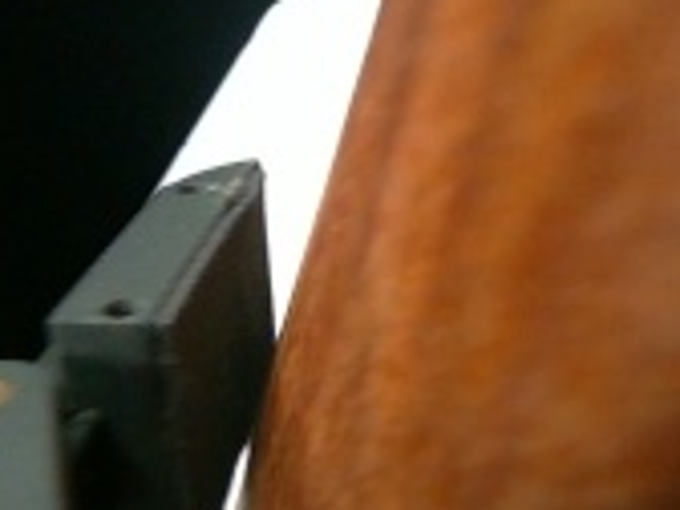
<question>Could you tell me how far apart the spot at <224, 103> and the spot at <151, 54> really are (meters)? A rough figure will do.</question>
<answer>~0.68 meters.</answer>
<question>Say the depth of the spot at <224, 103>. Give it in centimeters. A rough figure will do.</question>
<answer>~61 centimeters.</answer>
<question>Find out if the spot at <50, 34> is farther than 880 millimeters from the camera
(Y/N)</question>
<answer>Y.</answer>
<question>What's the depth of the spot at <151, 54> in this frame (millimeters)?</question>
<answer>~1244 millimeters.</answer>
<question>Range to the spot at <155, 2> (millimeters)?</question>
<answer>~1242 millimeters.</answer>
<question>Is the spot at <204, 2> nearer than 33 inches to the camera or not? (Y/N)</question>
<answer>N.</answer>
